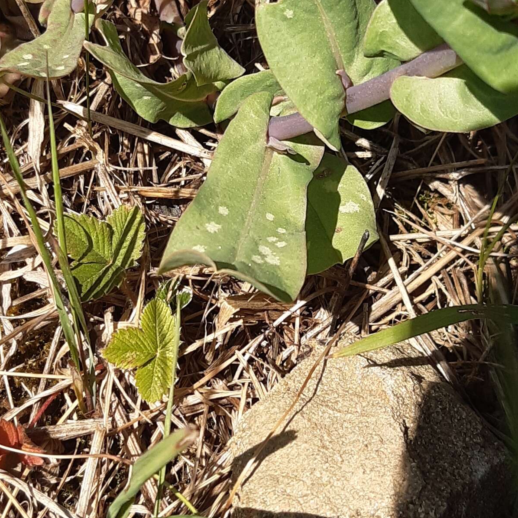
viewer distance to the purple plant stem at <371, 90>: 0.230 m
breadth of the purple plant stem at <371, 90>: 0.005 m
